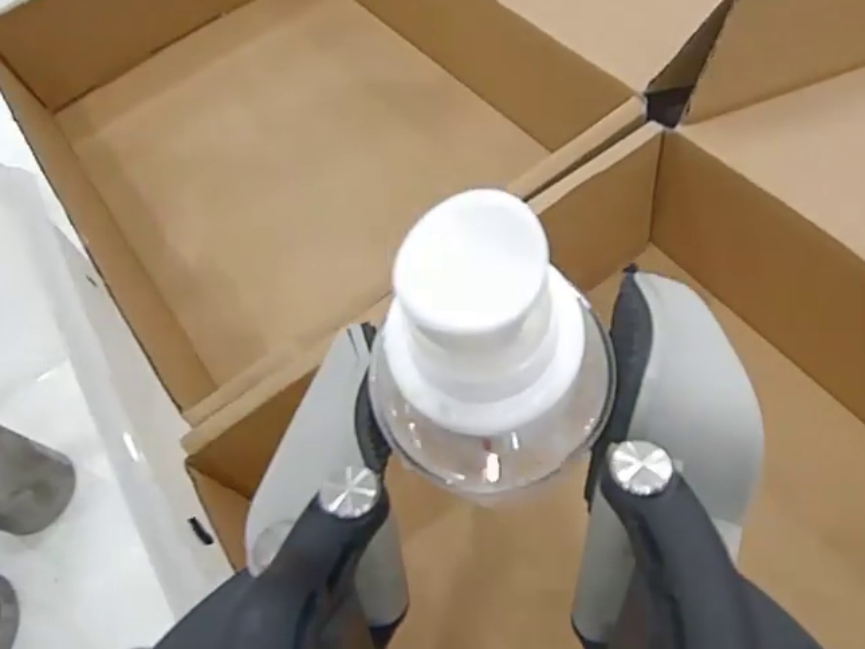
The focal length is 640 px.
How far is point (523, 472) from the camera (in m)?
0.101
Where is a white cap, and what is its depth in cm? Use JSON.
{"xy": [482, 331], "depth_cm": 7.9}
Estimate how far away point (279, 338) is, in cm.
29.5
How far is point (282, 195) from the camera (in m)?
0.339
